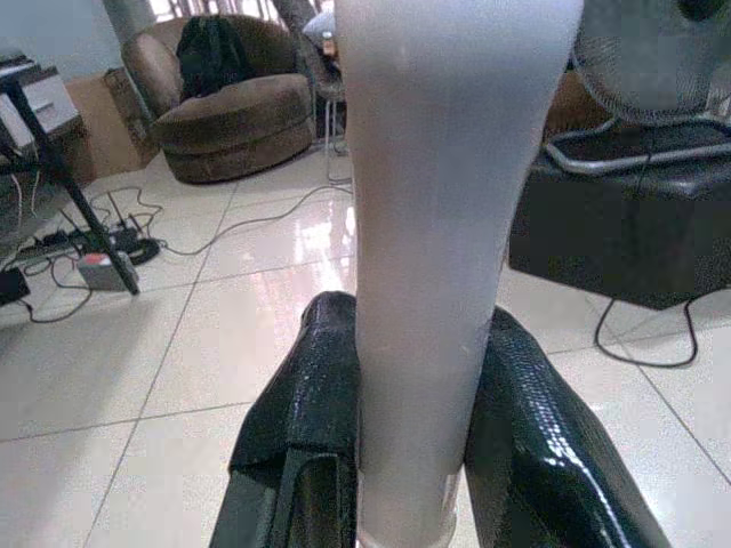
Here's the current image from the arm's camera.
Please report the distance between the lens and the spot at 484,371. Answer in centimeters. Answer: Approximately 7.3 cm
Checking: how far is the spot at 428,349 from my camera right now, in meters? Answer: Approximately 0.064 m
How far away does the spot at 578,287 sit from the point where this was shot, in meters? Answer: Approximately 1.103 m
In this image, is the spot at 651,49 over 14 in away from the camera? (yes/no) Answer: Yes
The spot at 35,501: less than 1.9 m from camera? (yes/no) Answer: Yes
